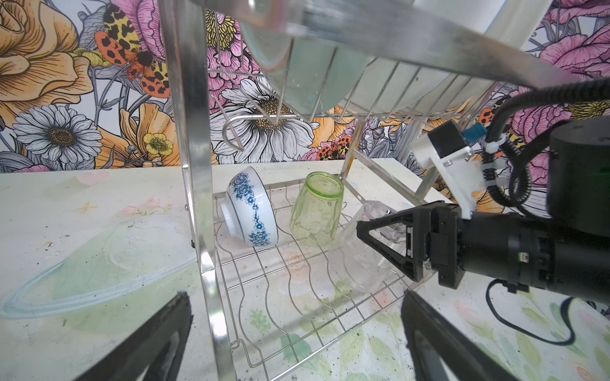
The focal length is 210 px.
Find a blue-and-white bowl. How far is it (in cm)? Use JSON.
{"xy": [246, 208], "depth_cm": 27.5}
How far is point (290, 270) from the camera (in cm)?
36.9
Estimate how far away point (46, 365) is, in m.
0.224
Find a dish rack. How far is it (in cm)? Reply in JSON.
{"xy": [371, 27], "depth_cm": 5.5}
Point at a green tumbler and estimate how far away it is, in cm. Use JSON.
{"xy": [316, 210], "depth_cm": 32.0}
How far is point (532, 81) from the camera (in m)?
0.119
